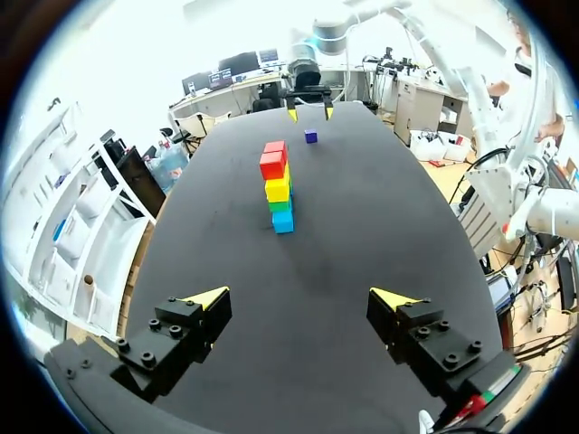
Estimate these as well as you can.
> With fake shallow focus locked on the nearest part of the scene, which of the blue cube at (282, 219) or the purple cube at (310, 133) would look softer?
the purple cube
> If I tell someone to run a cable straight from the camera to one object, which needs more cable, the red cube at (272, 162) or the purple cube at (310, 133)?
the purple cube
